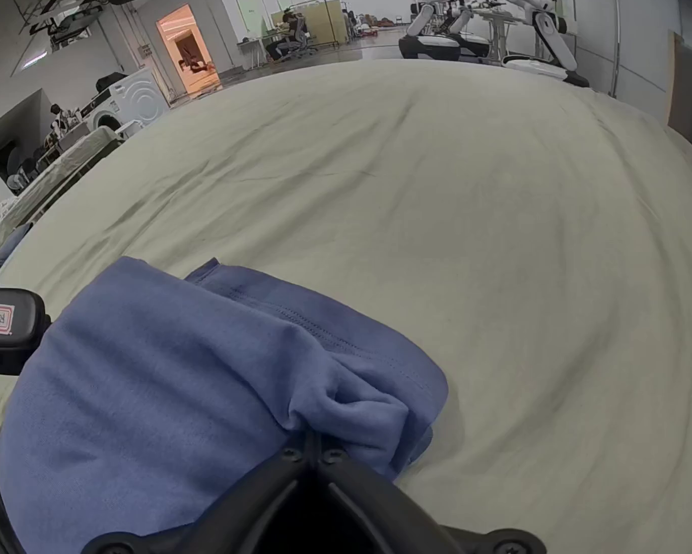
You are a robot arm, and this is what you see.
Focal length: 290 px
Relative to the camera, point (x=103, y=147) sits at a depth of 135 cm.
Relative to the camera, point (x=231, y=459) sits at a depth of 13 cm.
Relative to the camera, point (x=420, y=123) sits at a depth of 30 cm.
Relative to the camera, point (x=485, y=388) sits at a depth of 11 cm.
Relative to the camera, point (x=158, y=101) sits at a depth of 205 cm.
